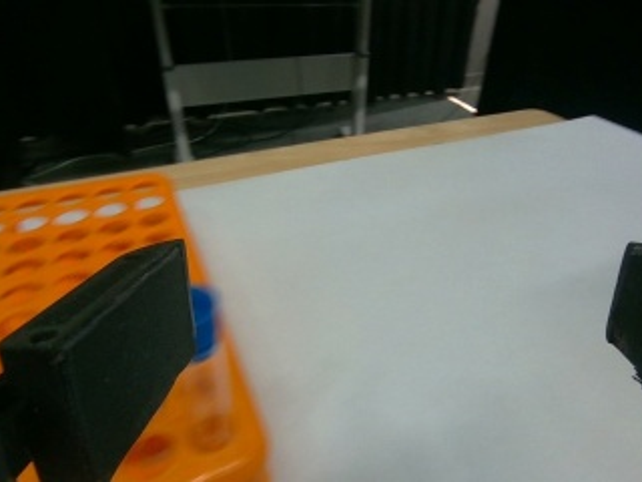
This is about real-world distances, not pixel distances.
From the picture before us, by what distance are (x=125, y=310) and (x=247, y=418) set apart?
0.119 m

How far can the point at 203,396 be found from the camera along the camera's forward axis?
179 mm

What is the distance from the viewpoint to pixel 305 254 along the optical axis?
0.330 m

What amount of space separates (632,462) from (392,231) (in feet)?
0.708

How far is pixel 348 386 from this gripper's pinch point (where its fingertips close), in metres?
0.144

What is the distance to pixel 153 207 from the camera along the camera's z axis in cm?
29.3

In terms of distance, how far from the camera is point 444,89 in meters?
2.563

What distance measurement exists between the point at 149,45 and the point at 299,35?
0.636 m

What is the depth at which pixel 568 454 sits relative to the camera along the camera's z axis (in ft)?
0.663

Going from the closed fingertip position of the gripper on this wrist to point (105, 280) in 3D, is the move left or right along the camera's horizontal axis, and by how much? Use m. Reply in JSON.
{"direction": "left", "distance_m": 0.054}

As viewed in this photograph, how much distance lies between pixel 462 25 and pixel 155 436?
8.822ft

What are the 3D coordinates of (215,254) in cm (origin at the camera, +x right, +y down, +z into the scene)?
(-7.7, 1.0, 32.8)

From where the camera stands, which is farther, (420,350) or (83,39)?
(83,39)

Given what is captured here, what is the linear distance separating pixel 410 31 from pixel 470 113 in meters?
0.549

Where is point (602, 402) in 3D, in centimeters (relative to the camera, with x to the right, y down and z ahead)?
(15.5, 8.9, 22.5)

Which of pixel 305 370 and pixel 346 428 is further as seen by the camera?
pixel 305 370

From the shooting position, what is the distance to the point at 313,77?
1.784 meters

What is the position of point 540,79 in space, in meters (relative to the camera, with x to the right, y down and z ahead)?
(0.687, -0.506, 1.299)

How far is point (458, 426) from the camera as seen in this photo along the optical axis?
0.706 ft

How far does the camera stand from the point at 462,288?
0.986ft

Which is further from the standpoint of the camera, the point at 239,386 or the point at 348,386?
the point at 348,386

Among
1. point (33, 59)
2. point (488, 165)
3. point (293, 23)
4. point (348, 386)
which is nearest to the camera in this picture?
point (348, 386)

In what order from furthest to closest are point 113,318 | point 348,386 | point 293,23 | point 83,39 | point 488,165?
1. point 293,23
2. point 83,39
3. point 488,165
4. point 348,386
5. point 113,318

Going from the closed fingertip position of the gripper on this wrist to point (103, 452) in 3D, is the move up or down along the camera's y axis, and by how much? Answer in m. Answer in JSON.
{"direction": "down", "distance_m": 0.022}

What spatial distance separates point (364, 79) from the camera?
1.777m

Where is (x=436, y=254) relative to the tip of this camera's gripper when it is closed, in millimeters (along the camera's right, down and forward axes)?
(70, 3, 221)

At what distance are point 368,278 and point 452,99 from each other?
8.281ft
